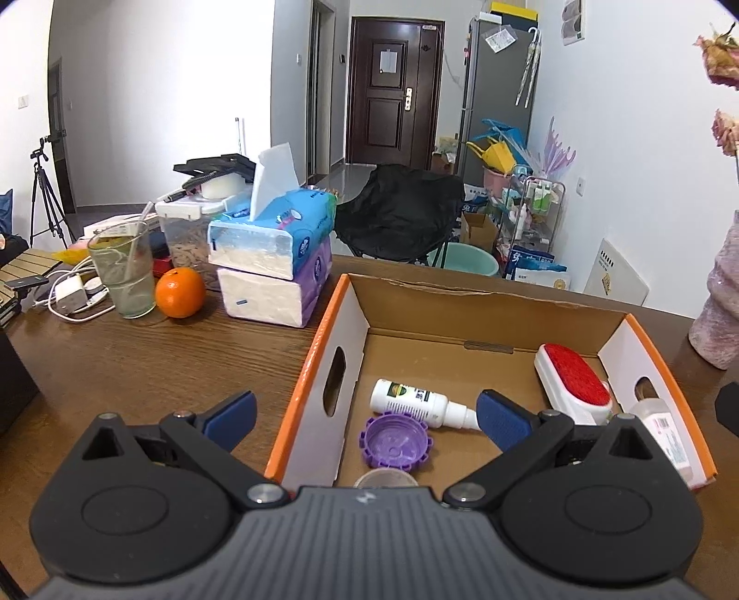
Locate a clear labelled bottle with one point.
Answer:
(661, 427)

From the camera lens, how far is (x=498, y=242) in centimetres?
202.5

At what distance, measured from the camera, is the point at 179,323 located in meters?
0.372

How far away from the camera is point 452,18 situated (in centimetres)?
304.8

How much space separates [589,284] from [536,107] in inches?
67.31

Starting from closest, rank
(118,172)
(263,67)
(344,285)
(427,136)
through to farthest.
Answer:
1. (344,285)
2. (263,67)
3. (118,172)
4. (427,136)

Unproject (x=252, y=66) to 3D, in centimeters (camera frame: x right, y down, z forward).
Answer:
(-85.0, -178.8, 199.0)

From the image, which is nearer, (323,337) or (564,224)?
(323,337)

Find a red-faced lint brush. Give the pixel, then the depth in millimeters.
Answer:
[573, 383], 245 millimeters

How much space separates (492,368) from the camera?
339mm

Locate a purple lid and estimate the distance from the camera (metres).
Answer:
(395, 441), 0.251 metres

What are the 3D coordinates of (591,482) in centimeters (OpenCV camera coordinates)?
(4.7, 3.6, 5.4)

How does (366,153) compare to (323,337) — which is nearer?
(323,337)

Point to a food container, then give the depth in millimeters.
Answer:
[185,231], 385 millimeters

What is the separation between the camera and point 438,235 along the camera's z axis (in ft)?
4.716

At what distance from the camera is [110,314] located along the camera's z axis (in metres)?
0.374

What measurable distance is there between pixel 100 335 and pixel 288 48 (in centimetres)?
283.4

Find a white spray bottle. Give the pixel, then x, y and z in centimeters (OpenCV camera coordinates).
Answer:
[416, 403], at (3.9, 7.5, 26.4)

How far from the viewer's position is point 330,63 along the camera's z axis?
315.0cm

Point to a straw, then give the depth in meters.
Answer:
(136, 240), 0.335 meters

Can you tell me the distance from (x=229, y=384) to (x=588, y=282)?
4.936 ft

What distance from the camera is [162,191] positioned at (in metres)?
2.682

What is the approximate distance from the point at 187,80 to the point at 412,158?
3023 mm
